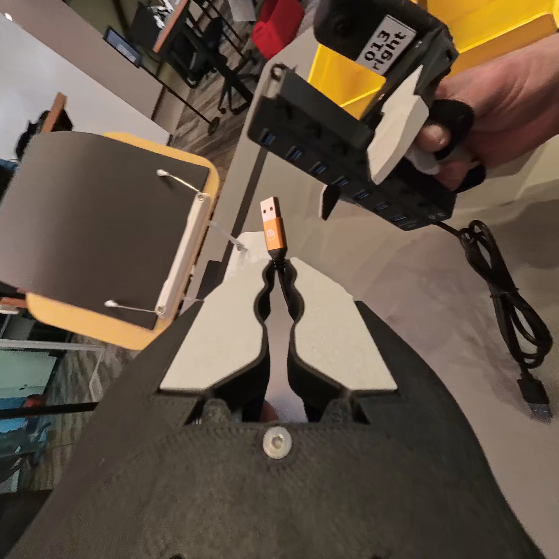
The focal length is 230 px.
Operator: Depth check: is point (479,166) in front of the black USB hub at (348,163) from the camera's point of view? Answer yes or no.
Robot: no
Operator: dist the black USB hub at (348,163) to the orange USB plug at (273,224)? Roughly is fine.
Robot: 3in
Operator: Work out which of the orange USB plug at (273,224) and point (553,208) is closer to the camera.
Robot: the orange USB plug at (273,224)
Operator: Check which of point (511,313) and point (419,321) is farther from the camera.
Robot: point (419,321)
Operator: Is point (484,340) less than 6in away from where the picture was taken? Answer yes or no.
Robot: no
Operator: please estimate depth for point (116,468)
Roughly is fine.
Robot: 2in
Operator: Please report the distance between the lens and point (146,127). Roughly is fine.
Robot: 161in
